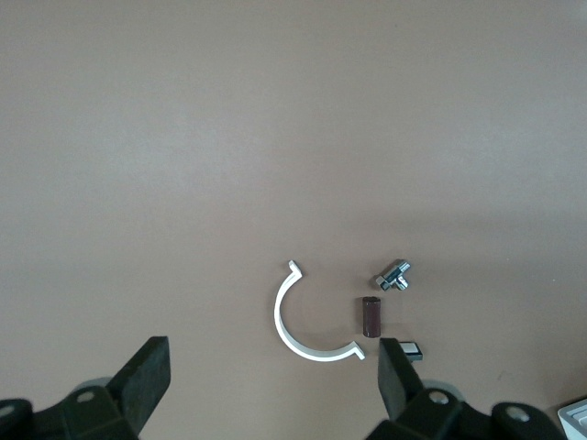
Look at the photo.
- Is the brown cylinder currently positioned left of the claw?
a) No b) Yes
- a
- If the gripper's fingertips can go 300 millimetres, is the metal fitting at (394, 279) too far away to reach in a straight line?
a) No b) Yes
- b
